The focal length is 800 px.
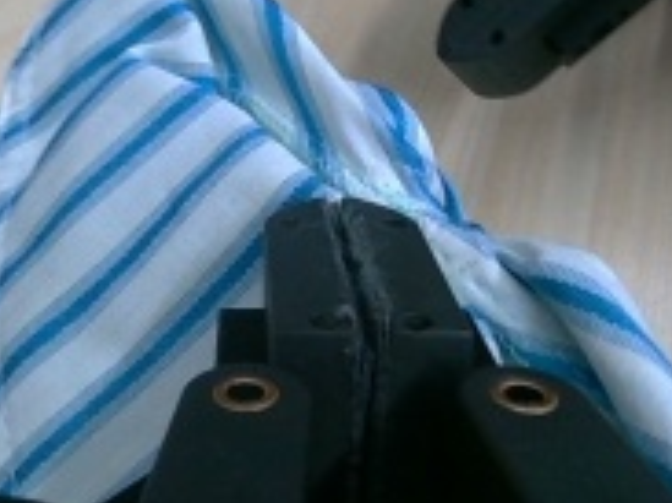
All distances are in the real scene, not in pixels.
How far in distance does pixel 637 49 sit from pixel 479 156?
69 millimetres

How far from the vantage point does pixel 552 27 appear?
16.0cm

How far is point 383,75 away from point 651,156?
74 mm

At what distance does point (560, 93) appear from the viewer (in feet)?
0.73

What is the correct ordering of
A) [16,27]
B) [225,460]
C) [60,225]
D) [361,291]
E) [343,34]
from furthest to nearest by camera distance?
[343,34] > [16,27] > [60,225] > [361,291] > [225,460]

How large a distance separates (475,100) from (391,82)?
0.076ft

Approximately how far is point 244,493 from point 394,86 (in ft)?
0.54

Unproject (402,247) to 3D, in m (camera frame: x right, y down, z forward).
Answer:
(0.007, -0.001, 0.091)

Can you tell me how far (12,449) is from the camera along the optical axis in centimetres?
13.2

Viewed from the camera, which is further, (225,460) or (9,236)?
(9,236)

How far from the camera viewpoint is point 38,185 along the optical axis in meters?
0.15

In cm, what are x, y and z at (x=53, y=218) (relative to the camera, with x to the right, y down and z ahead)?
(-5.1, -0.6, 14.0)

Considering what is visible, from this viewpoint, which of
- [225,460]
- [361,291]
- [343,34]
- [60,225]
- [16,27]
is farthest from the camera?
[343,34]

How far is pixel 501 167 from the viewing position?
0.675ft

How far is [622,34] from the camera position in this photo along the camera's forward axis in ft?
0.78

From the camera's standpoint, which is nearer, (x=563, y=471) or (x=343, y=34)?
(x=563, y=471)

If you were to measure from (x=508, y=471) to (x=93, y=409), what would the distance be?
3.27 inches

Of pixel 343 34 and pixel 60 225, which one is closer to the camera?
pixel 60 225

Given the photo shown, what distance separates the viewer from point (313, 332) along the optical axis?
0.253 ft

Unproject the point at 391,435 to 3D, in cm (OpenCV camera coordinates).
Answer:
(0.5, 1.8, 7.8)

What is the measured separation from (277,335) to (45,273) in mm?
77

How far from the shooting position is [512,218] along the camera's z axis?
19.9 cm

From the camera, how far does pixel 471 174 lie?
0.665 ft
